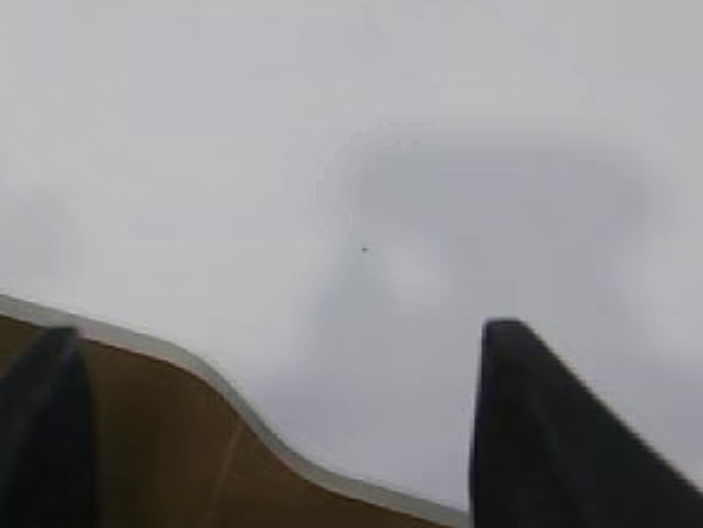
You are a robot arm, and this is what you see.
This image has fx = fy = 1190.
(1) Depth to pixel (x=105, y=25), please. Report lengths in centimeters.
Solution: 42.1cm.
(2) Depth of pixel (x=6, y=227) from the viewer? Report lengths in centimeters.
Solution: 37.8cm.
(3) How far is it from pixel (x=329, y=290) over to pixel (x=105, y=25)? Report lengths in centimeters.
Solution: 13.3cm.
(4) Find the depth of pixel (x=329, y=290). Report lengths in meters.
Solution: 0.375m.
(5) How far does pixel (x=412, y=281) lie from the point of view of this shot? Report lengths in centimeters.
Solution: 37.8cm.
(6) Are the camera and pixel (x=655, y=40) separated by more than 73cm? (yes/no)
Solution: No.
